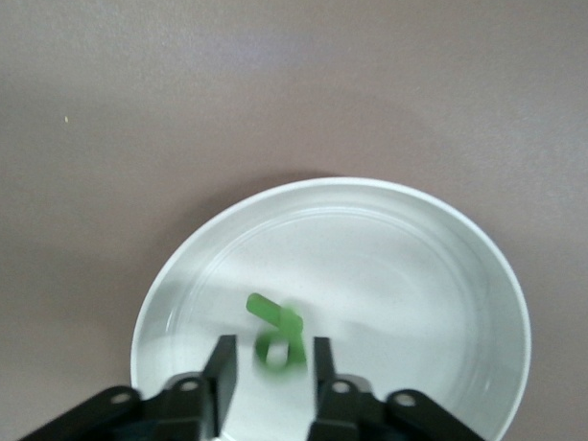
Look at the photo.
how far away is the surface at <540, 402> from the camera in this shot
Answer in centimetres. Leave out the unit.

22.0

What's the depth of the beige plate @ <424, 282> in this frame in centimetres? Leave out the unit.

19.4

What is the depth value of the surface at <21, 80> in centimetres? Leave out the unit.

17.2

I want to know how far the surface at <345, 236> is from the camera. Answer in centimetres. Leave out the unit.

18.7

Could you estimate how far the surface at <493, 154> is from the camera in centimetres? Leave out the unit.

18.7

